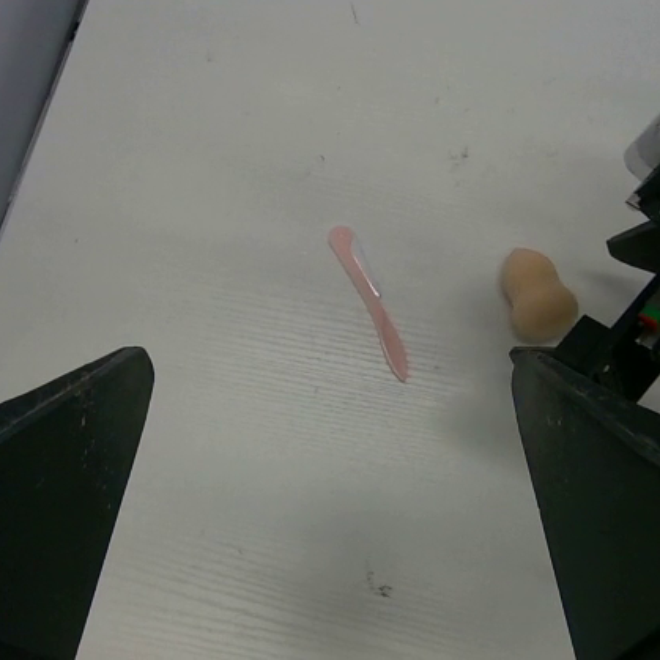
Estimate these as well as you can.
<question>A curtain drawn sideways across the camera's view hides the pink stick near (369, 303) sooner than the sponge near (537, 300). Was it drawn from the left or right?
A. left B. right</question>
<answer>A</answer>
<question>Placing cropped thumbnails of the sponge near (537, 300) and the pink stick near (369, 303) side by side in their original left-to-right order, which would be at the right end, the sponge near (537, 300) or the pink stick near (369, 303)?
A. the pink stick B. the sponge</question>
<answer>B</answer>
